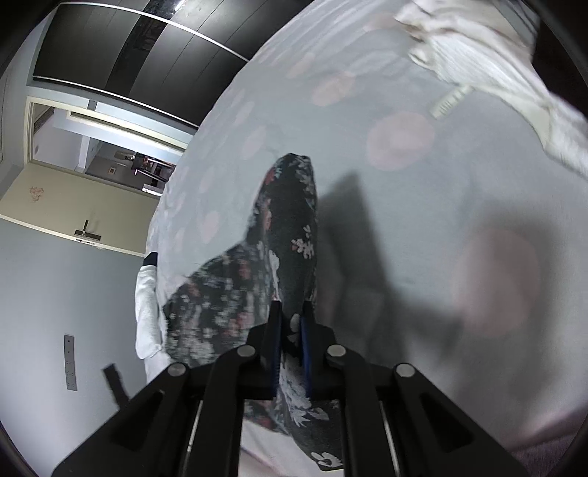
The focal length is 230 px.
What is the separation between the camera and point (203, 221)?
48.0 centimetres

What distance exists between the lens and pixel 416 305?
0.511ft

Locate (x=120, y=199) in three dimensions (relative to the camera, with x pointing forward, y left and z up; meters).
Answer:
(1.919, 1.874, 0.514)

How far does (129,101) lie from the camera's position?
4.147 ft

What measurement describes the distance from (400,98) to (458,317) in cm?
23.0

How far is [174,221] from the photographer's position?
69.7cm

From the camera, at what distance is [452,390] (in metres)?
0.112

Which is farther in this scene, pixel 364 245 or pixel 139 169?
pixel 139 169

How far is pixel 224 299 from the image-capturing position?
31.6cm

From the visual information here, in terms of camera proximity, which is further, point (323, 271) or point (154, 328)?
point (154, 328)

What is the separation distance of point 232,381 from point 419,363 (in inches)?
5.96

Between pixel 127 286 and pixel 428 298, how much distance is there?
7.315 ft

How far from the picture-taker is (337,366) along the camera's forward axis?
0.073 meters

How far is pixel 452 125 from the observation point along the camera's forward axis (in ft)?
0.486

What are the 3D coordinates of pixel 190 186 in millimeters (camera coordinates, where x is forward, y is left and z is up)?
(638, 313, 187)

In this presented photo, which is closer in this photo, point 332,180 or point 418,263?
point 418,263

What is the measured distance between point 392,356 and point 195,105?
2.074 m

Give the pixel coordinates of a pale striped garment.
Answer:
(489, 62)
